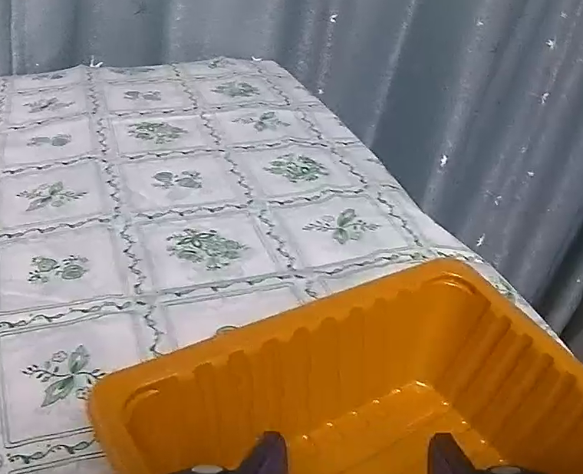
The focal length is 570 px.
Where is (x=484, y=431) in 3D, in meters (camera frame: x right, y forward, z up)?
(0.105, 0.290, -0.106)

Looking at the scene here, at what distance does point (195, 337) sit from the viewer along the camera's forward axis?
1.051 ft

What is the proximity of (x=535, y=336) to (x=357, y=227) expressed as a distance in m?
0.183

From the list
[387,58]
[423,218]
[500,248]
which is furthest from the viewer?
[500,248]

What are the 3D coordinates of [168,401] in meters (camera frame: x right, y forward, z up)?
(-0.051, 0.223, -0.065)

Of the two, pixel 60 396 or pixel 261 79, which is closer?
pixel 60 396

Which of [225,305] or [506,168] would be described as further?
[506,168]

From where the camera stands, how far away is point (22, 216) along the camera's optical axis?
15.24 inches

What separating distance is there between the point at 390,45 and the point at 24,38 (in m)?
0.542

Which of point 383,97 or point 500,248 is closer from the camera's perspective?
point 383,97

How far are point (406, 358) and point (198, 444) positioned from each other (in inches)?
5.04

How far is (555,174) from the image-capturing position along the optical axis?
115.6 cm

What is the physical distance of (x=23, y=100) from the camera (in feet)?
1.774

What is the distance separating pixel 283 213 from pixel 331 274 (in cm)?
7.6

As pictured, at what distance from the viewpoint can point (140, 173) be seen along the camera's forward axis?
0.453 metres

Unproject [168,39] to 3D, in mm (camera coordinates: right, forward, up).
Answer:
(-161, 696, 254)

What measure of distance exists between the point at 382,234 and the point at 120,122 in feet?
0.890

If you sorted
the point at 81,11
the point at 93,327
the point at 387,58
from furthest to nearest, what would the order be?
the point at 387,58 > the point at 81,11 > the point at 93,327

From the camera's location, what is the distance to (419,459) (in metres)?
0.276

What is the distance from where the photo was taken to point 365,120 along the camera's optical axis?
3.077 ft

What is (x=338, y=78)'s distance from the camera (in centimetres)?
87.9

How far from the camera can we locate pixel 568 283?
1296mm

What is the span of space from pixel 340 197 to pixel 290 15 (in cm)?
39.4
